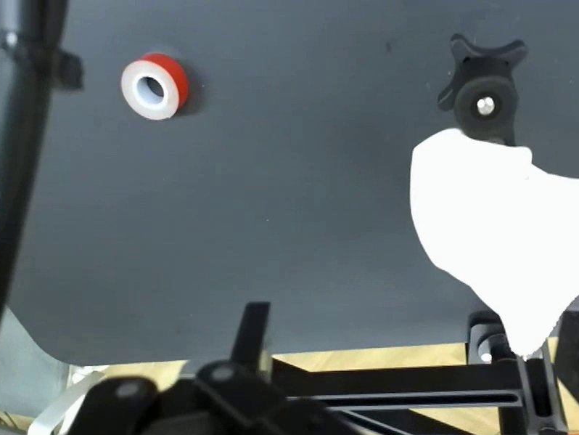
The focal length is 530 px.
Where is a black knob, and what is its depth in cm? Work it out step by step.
Location: (479, 93)
Endpoints: (474, 138), (486, 48)
Span in the image = sqrt((486 - 474)^2 + (138 - 48)^2) = 91 px
True span ≈ 4.0 cm
Depth = focal length * true span / span in the image = 530 * 4.0 / 91 = 23.3 cm
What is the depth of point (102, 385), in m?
0.105
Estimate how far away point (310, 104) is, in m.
0.470
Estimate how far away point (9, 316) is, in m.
1.244
